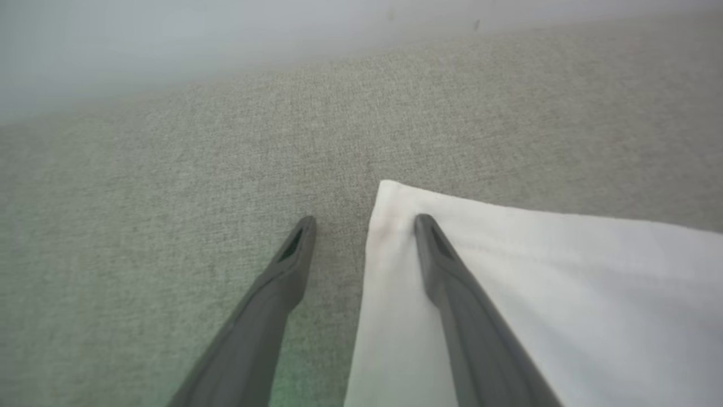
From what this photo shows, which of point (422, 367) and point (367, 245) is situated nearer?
point (422, 367)

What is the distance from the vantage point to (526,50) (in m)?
0.150

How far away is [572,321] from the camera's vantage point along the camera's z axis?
0.298 feet

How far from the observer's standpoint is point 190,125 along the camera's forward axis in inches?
5.59

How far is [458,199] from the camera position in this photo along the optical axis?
11.4 centimetres

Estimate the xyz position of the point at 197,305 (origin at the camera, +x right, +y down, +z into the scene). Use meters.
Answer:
(-0.062, 0.034, 0.102)

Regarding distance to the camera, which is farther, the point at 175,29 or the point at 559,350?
the point at 175,29

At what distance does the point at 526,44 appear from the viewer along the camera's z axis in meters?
0.152

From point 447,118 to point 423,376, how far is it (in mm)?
112

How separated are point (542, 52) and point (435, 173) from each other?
10.4 centimetres

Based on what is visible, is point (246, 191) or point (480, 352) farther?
point (246, 191)

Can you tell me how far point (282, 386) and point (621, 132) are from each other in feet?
0.589

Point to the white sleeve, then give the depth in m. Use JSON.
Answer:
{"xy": [565, 271], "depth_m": 0.098}

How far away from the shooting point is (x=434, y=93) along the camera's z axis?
0.461 feet

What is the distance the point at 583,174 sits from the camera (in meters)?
0.116

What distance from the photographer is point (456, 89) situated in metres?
0.140

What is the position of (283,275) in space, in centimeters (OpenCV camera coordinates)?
(-2.3, 1.8, 8.1)

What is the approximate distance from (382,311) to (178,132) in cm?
13.7
